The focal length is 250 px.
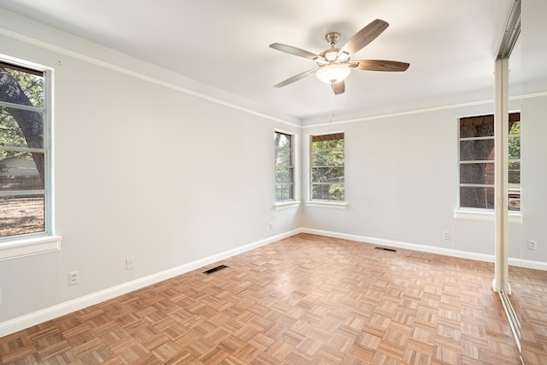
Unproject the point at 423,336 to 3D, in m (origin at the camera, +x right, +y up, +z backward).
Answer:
(1.20, -1.24, -2.05)

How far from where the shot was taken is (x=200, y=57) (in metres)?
2.85

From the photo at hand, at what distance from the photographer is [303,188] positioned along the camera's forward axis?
5865 mm

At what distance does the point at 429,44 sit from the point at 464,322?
8.68ft

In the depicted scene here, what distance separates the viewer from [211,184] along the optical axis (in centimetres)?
381

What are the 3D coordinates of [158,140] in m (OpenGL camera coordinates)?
(-1.42, 0.52, -3.12)

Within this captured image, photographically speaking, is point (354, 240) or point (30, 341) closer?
point (30, 341)

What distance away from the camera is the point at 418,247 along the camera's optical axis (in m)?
4.43

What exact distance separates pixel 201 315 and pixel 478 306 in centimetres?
271

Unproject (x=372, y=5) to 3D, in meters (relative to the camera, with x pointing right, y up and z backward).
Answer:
(0.77, 1.37, -1.97)

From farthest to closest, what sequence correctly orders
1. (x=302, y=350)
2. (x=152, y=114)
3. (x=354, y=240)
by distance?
(x=354, y=240)
(x=152, y=114)
(x=302, y=350)

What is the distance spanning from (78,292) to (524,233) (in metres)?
3.84

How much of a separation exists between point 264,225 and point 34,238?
326 centimetres

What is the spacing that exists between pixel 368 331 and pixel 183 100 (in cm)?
333

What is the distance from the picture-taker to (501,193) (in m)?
2.68

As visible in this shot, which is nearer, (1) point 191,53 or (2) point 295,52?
(2) point 295,52

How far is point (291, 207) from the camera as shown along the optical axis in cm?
554

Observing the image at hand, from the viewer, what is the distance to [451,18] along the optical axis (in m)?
2.17

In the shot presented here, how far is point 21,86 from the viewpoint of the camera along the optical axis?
223 centimetres

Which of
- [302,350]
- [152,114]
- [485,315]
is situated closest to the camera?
[302,350]

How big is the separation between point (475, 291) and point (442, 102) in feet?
9.52

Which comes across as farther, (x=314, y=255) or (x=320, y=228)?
(x=320, y=228)

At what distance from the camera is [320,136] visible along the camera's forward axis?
564cm
